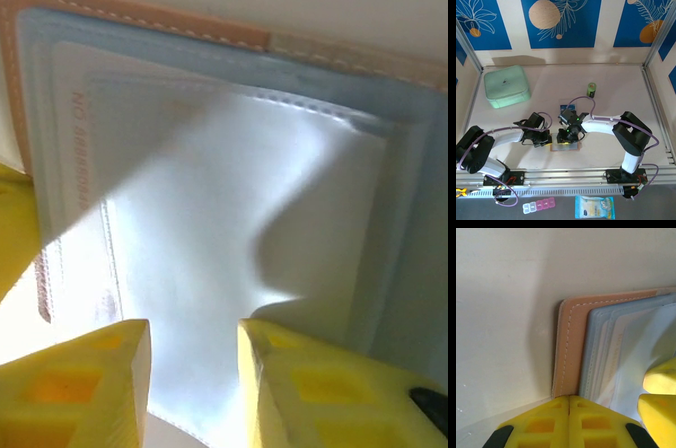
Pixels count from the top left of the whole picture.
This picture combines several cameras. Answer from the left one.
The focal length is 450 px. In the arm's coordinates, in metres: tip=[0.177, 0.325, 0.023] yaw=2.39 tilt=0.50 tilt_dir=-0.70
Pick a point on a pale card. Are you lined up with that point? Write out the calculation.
Pale card: pixel (86, 155)
Going straight down, the gripper lands at: (206, 328)
Offset right in the picture ≈ -0.029 m
Offset up in the picture ≈ 0.035 m
Picture right, in the arm's axes = (cos(yaw), sin(yaw)) = (cos(2.39), sin(2.39)) = (-0.731, 0.683)
Picture up, in the arm's axes = (-sin(yaw), cos(yaw)) = (-0.683, -0.731)
Move = offset right × picture right + offset up × picture up = -0.029 × (-0.731, 0.683) + 0.035 × (-0.683, -0.731) = (-0.003, -0.045) m
New position = tip + move = (0.177, 0.325) + (-0.003, -0.045) = (0.174, 0.280) m
Distance to move = √((-0.003)² + (-0.045)²) = 0.045 m
Lined up (within 0.02 m)? 0.045 ≥ 0.02, so no
